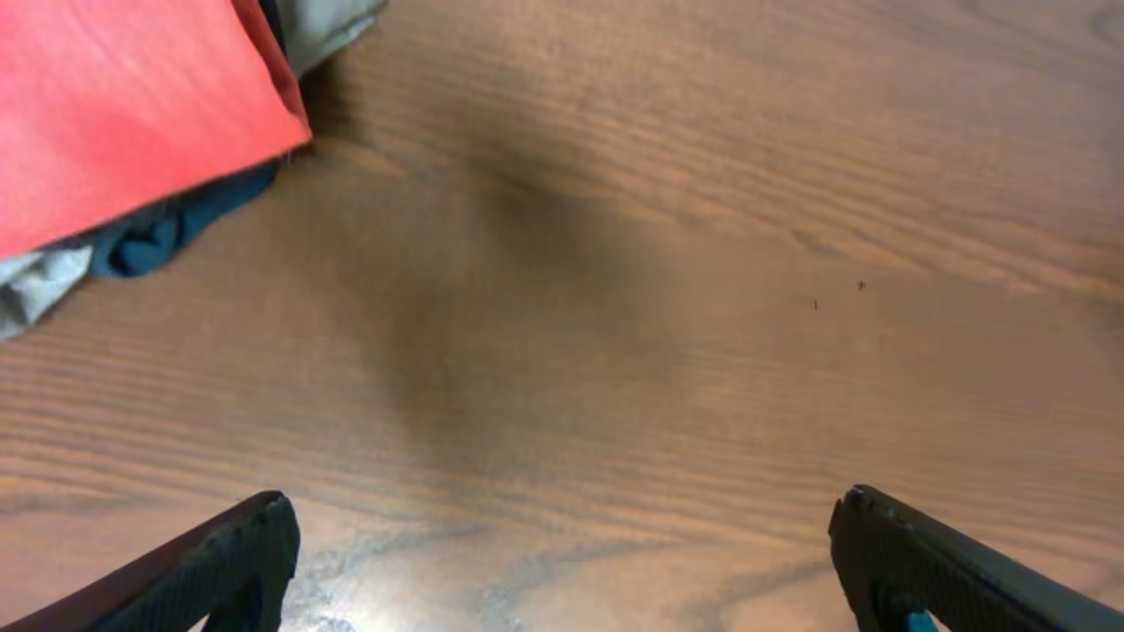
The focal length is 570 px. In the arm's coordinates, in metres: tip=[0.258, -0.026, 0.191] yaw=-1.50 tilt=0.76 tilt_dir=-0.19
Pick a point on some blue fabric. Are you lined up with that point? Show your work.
Blue fabric: at (134, 248)
Spot straight below the gripper: (468, 488)
Offset right in the image ≈ -0.157 m
Offset up in the image ≈ 0.104 m
Image right, in the arm's axes = (cos(yaw), sin(yaw)) = (cos(-1.50), sin(-1.50)) = (0.071, -0.997)
Image up, in the arm's axes = (-sin(yaw), cos(yaw)) = (0.997, 0.071)
Move = offset right × image right + offset up × image up = -0.157 × (0.071, -0.997) + 0.104 × (0.997, 0.071) = (0.093, 0.164) m
New position = tip + move = (0.258, -0.026) + (0.093, 0.164) = (0.351, 0.138) m
Length of the move = √(0.093² + 0.164²) = 0.189 m
Lined up (within 0.02 m)? 0.189 ≥ 0.02, so no
